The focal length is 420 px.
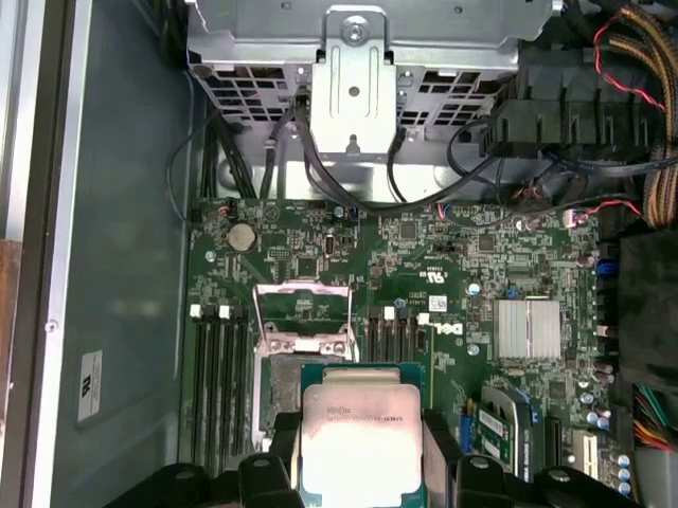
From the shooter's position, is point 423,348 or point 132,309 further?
point 423,348

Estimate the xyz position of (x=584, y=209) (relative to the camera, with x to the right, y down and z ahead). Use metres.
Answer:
(0.184, -0.037, 0.310)

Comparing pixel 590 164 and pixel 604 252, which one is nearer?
pixel 590 164

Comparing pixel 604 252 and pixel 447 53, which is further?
pixel 604 252

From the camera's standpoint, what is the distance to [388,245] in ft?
1.024

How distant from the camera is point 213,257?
311 millimetres

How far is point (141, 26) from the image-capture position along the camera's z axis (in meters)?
0.234

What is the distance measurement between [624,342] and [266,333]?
0.242 metres

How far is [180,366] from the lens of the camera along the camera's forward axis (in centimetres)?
30.2

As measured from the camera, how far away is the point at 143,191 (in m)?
0.243

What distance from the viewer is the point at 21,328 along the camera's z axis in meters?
0.159

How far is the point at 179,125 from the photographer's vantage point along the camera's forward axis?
0.962 ft

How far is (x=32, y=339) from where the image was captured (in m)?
0.159

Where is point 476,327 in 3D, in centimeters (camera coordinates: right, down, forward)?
(10.2, 5.0, 30.6)

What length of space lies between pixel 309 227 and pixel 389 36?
0.450 ft

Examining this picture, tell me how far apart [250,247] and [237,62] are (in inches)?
4.88

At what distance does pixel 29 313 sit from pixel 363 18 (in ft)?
0.734

